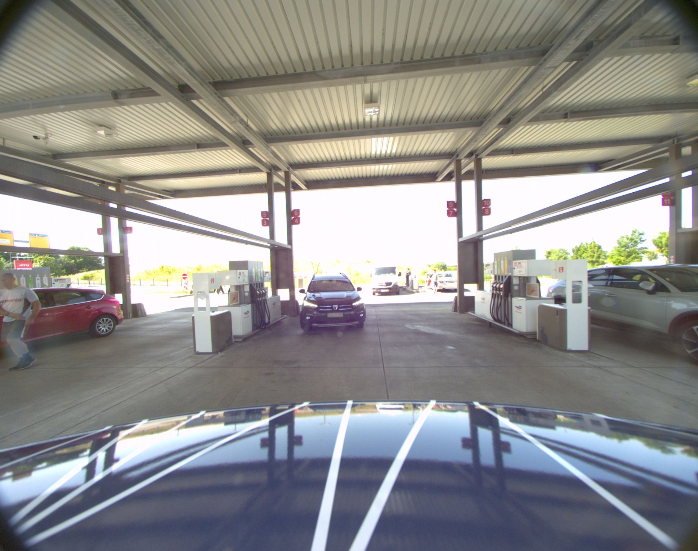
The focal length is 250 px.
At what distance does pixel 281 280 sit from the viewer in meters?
9.52

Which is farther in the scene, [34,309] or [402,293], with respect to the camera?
[402,293]

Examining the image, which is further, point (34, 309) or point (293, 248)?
point (293, 248)

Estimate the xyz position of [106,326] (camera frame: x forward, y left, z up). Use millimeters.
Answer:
(7043, 6999, -1386)

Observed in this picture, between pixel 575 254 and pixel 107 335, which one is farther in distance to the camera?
pixel 575 254

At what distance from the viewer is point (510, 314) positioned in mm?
5870

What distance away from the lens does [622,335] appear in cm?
464

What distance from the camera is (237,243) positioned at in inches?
226

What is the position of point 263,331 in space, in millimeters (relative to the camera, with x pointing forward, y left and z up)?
(7130, 2527, -1548)

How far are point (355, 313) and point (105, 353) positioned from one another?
6049 millimetres

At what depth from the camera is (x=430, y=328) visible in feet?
23.9

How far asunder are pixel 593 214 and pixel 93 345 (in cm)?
1181

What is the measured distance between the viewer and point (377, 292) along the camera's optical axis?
17.1 metres

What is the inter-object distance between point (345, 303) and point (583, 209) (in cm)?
480

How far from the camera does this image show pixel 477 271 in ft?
29.0

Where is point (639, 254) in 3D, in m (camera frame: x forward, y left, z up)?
(27.71, -32.75, 2.72)

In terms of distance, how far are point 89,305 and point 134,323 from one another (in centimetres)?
370

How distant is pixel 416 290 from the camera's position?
62.0 feet

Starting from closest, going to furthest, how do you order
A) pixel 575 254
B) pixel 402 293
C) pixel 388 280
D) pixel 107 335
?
pixel 107 335 < pixel 388 280 < pixel 402 293 < pixel 575 254

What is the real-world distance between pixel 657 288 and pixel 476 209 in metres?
5.33

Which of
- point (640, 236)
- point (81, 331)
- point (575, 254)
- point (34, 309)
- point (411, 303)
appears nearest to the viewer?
point (34, 309)

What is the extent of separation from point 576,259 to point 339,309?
4092cm

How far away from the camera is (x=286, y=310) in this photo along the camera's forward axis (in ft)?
32.1
